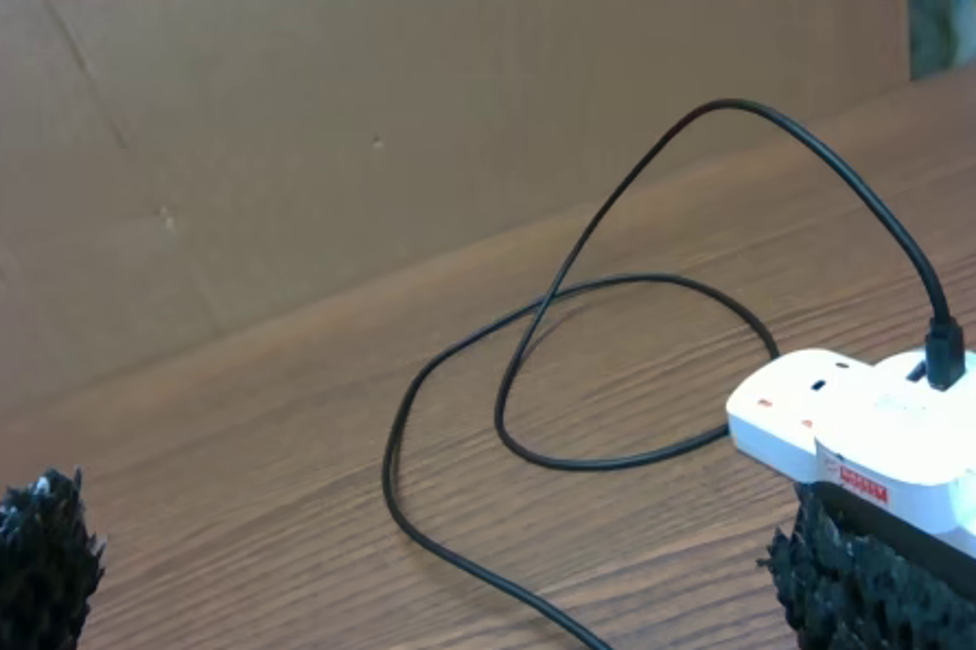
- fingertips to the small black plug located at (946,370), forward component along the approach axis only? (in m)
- About 0.134 m
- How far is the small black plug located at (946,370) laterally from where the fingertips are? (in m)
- 0.169 m right
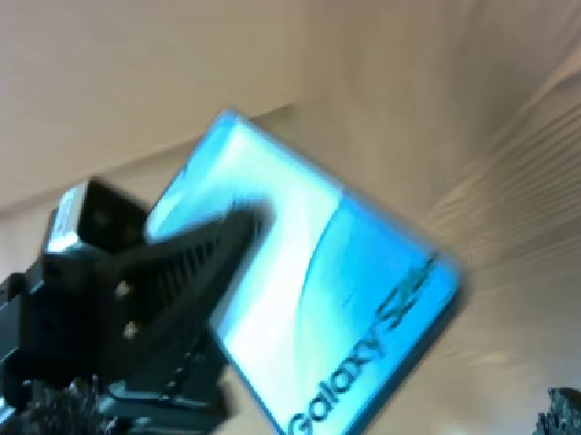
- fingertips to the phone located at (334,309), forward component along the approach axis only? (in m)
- About 0.046 m
